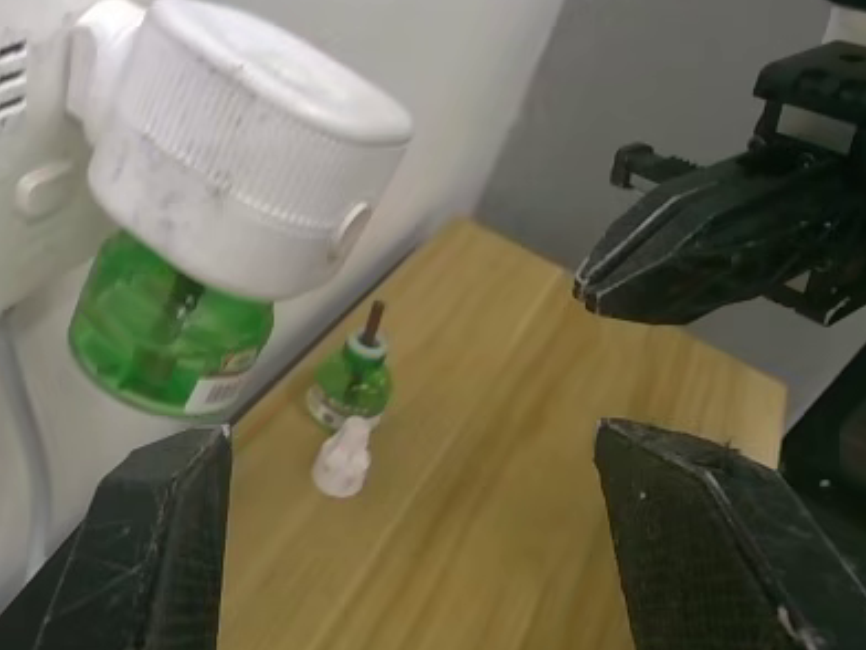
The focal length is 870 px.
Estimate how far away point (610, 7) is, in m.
0.64
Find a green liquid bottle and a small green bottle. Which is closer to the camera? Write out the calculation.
Green liquid bottle: at (169, 326), depth ≈ 18.2 cm
Small green bottle: at (354, 381), depth ≈ 45.4 cm
Comparison: 18.2 < 45.4
Answer: green liquid bottle
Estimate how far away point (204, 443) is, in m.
0.09
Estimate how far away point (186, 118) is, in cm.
15.6
